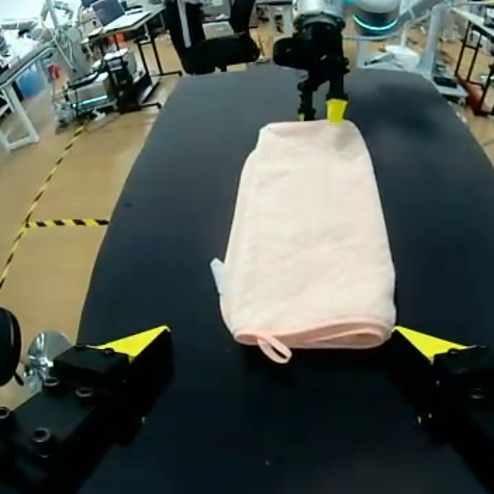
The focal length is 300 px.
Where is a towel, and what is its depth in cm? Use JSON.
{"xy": [307, 277], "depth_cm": 30.4}
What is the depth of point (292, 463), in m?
0.221
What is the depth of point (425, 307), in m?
0.313
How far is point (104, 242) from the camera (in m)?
0.388
